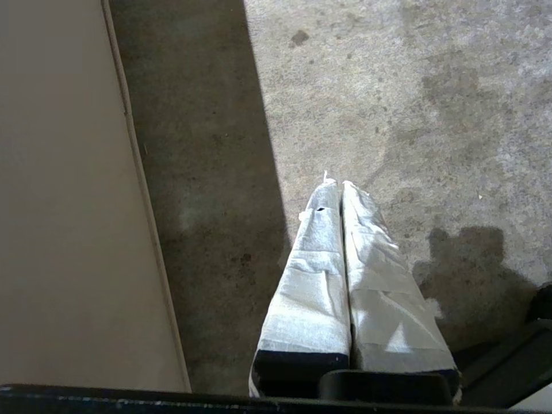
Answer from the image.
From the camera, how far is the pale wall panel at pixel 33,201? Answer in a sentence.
The camera is separated from the pale wall panel at pixel 33,201 by 23.5 cm.
